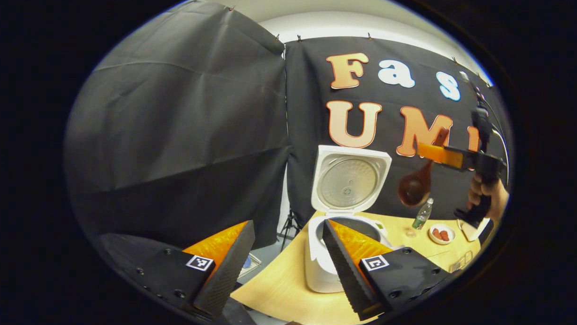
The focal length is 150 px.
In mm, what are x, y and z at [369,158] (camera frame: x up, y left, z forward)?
(15, -242, 407)

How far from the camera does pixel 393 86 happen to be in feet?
2.04

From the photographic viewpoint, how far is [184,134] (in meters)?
0.41

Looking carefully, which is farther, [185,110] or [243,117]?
[243,117]

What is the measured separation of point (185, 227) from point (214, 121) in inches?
19.83

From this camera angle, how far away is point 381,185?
436mm

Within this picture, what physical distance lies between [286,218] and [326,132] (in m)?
1.00

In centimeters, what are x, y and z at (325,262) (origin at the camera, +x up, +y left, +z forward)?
(-24.1, -8.0, 24.8)

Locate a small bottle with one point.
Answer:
(422,216)

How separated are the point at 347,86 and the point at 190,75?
0.88 meters

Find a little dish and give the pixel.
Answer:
(441,234)

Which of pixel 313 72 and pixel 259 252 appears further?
pixel 259 252

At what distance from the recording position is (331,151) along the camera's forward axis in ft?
1.34

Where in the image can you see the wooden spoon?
(416, 186)

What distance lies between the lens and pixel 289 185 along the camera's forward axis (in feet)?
3.96

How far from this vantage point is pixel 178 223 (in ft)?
1.40

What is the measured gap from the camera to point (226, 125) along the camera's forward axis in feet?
1.92

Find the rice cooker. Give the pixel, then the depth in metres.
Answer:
(321, 267), 0.234 metres

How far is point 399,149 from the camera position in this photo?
0.67 m

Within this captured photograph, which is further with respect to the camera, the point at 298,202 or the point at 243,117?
the point at 298,202

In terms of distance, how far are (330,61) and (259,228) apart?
1556 millimetres

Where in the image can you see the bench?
[287, 287]
